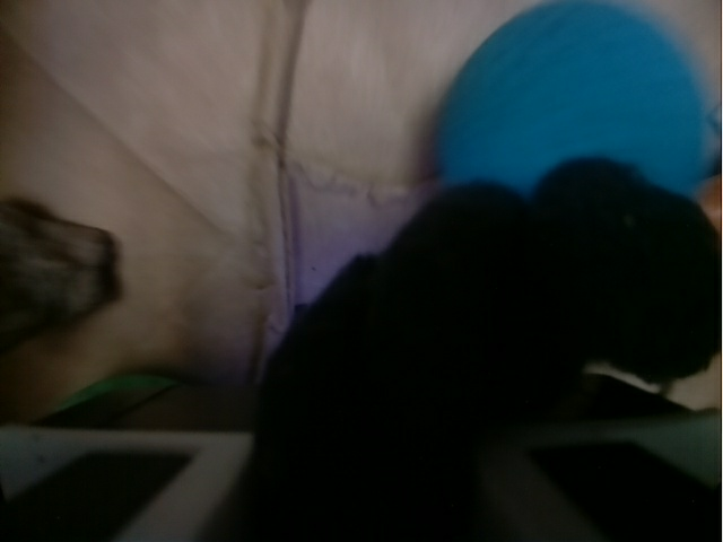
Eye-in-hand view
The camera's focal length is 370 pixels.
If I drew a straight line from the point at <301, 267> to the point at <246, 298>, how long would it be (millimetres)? 14
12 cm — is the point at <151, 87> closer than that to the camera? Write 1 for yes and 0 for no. 1
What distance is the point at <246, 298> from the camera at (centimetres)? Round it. 8
